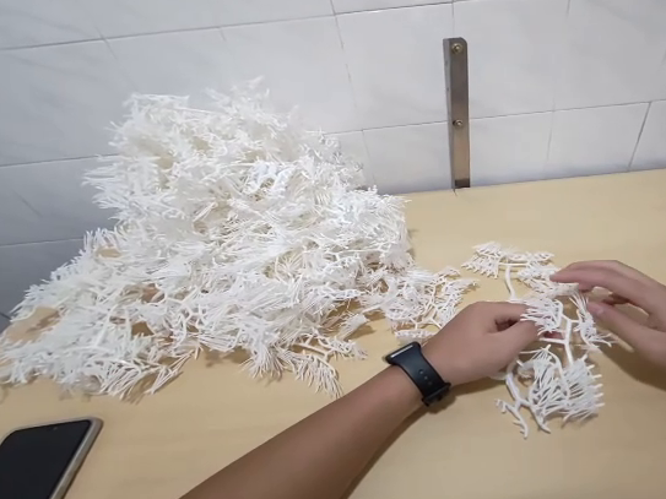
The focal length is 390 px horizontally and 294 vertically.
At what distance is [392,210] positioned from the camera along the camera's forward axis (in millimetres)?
432

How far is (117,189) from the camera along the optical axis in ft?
1.333

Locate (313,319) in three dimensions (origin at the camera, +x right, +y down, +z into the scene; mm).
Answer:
(-16, 92, 421)

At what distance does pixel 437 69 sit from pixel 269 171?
0.335 metres

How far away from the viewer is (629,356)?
0.283 meters

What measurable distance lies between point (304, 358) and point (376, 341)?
0.072 m

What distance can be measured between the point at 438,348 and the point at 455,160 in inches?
17.44

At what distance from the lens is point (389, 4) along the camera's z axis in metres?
0.437

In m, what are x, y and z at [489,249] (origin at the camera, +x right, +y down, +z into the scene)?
(0.194, 0.000, 0.459)

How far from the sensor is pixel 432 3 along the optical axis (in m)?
0.427

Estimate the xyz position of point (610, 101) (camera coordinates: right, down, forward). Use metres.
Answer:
(0.426, -0.302, 0.505)

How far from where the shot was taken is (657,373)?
0.267 meters

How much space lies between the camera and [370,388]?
1.018 ft

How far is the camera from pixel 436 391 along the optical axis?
0.997 feet

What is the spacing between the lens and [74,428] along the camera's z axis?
0.409 m

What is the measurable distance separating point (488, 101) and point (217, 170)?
420 mm

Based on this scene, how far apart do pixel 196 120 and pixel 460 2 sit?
0.376 meters

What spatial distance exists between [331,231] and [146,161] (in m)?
0.203
